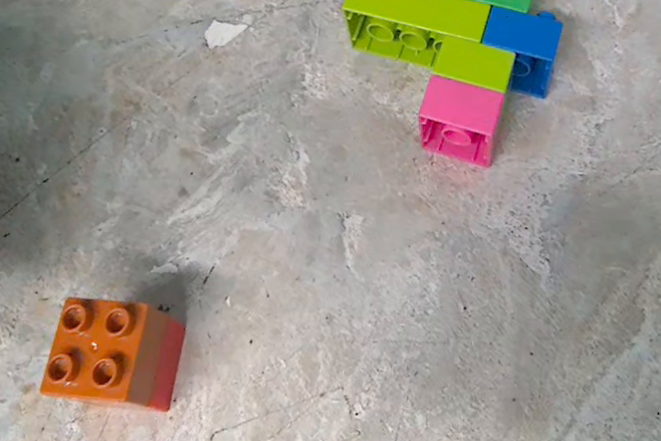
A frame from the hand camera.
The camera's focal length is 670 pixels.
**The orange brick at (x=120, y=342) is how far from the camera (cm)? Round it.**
24 cm.

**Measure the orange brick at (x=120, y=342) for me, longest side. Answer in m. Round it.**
0.05 m.

